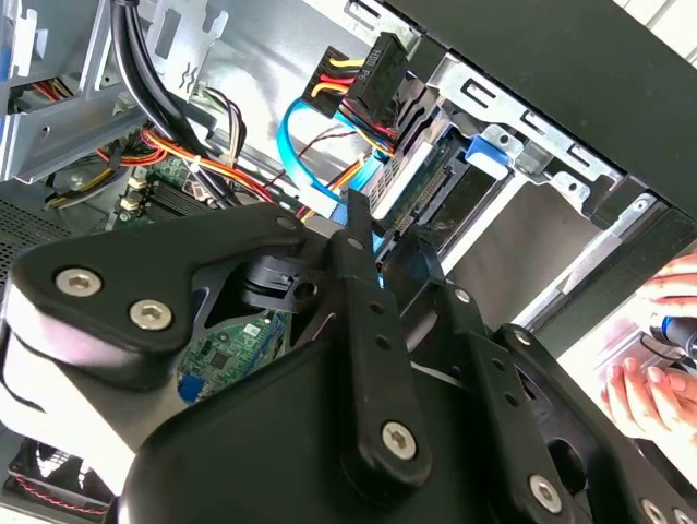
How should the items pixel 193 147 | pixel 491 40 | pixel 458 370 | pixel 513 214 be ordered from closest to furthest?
pixel 458 370 < pixel 491 40 < pixel 193 147 < pixel 513 214

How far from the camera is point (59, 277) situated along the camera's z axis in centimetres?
6.5

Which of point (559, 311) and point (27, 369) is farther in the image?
point (559, 311)

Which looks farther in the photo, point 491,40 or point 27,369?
point 491,40

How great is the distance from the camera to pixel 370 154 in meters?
0.256

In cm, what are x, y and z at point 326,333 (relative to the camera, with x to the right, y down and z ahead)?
(-0.5, 1.6, 9.5)

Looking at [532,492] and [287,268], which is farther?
[287,268]

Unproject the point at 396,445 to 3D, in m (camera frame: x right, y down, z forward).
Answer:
(0.007, 0.027, 0.064)

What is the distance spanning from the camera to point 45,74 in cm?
25.0

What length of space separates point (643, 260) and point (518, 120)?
0.256 ft

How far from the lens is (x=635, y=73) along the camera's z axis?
137mm

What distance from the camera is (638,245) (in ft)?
0.550

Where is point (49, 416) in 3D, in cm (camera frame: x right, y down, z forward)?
(-4.8, 2.5, 6.9)

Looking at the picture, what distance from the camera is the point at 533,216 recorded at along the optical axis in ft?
0.860

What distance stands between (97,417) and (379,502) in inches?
1.66

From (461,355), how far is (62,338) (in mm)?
78

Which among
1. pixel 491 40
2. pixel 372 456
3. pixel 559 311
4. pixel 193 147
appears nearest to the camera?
pixel 372 456

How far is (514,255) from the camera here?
0.867 feet

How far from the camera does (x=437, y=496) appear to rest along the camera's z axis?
6.7cm

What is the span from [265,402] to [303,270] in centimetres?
4.7

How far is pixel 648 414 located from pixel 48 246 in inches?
17.96

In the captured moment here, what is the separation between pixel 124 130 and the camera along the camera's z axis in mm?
266

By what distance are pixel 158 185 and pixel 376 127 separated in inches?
7.85
